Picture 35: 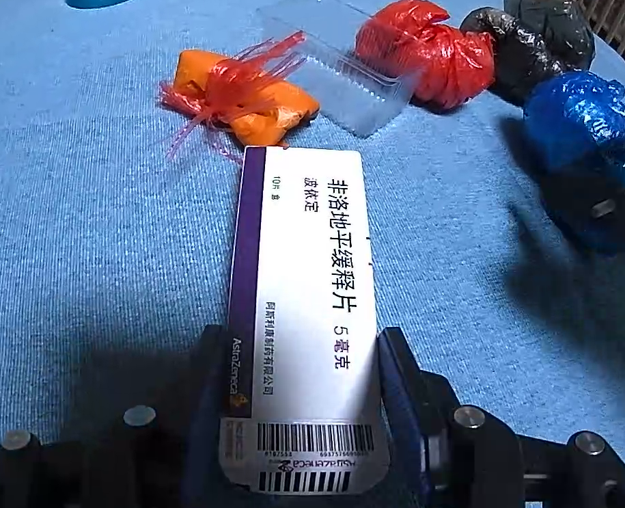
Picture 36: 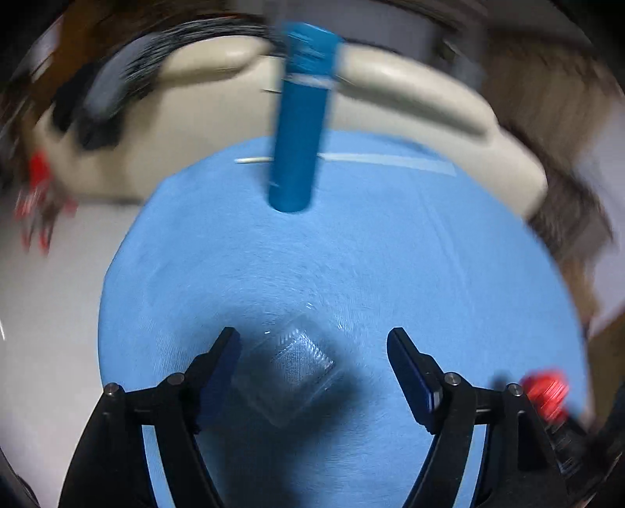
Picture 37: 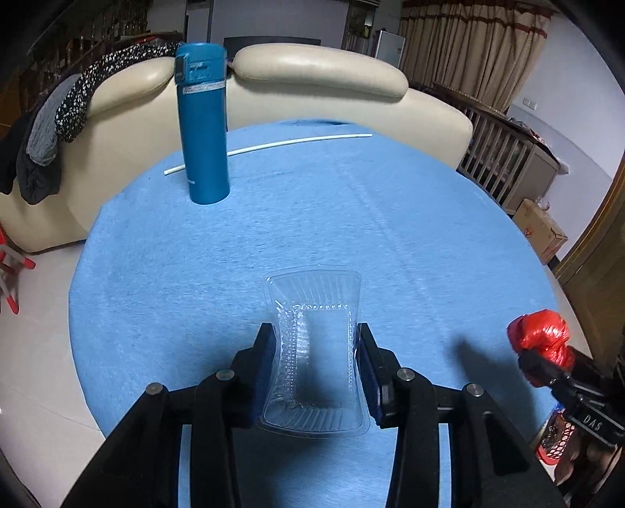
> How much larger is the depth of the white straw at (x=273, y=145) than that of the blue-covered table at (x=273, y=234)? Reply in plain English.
Roughly 7.2 in farther from the camera.
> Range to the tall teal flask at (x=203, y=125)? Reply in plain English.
Approximately 9.2 in.
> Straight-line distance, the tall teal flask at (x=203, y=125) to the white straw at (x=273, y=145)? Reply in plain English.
I get 10.3 in.
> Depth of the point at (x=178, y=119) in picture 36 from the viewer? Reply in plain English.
Somewhere near 22.8 in.
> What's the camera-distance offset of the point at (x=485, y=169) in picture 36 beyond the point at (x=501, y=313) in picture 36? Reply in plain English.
About 12.9 in further away.
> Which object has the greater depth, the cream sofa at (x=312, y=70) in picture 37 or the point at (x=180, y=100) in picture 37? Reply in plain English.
The cream sofa at (x=312, y=70) in picture 37 is further away.
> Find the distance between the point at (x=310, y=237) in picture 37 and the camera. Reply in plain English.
Somewhere near 11.6 in.
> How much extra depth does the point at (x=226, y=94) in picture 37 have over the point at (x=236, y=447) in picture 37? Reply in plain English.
14.8 in more distance.
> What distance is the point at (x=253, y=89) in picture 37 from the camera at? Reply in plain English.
The depth is 20.5 in.
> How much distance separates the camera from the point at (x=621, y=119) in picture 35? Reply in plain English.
The camera is 6.7 in from the point at (x=621, y=119) in picture 35.
